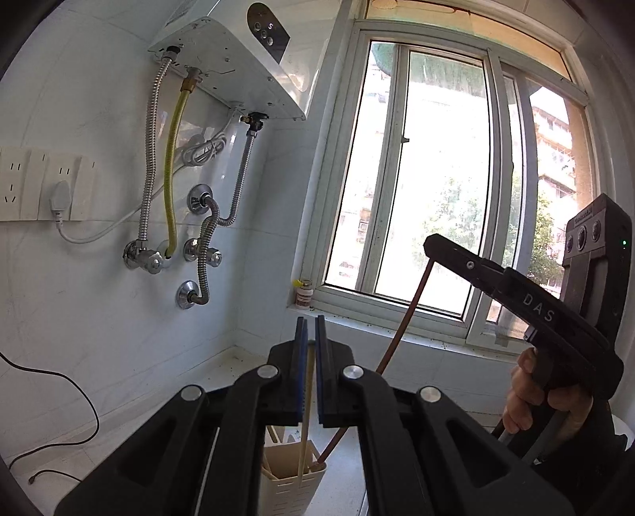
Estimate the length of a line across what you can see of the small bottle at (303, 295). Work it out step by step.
True size ≈ 8.6 cm
Opposite edges: (303, 279), (304, 309)
Size in pixels = √((304 - 303)² + (309 - 279)²) = 30 px
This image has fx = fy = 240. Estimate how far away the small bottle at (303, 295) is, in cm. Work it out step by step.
Distance from the camera = focal length × true size / size in pixels = 240 × 8.6 / 30 = 68.8 cm
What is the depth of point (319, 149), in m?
0.62
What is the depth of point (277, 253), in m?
0.65
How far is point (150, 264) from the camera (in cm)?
31.0
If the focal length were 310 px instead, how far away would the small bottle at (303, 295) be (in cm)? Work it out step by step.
Distance from the camera = focal length × true size / size in pixels = 310 × 8.6 / 30 = 88.9 cm
